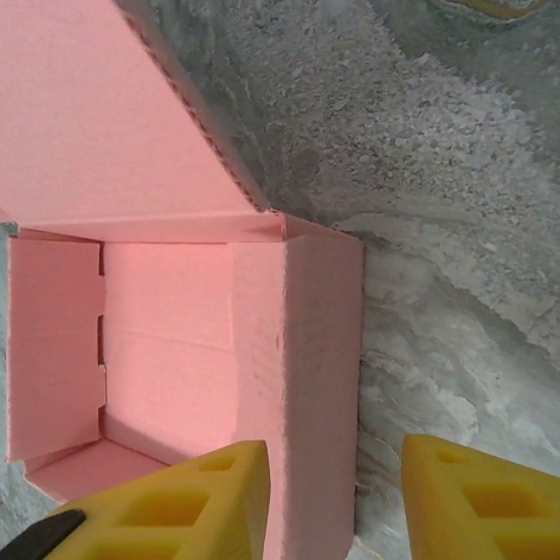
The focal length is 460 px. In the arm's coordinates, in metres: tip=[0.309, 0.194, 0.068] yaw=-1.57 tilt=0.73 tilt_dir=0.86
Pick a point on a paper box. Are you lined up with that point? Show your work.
Paper box: pixel (185, 319)
Going straight down, the gripper lands at: (435, 403)
Gap right in the image ≈ -0.103 m
Gap up in the image ≈ 0.023 m
Image right, in the arm's axes = (cos(yaw), sin(yaw)) = (cos(-1.57), sin(-1.57)) = (0.001, -1.000)
Image up, in the arm's axes = (-sin(yaw), cos(yaw)) = (1.000, 0.001)
Move = gap right · image right + gap up · image up = -0.103 · (0.001, -1.000) + 0.023 · (1.000, 0.001) = (0.023, 0.103) m
Target = tip + move = (0.309, 0.194) + (0.023, 0.103) = (0.332, 0.297) m
Distance to move = √(0.023² + 0.103²) = 0.106 m
Lined up (within 0.02 m)? 0.106 ≥ 0.02, so no
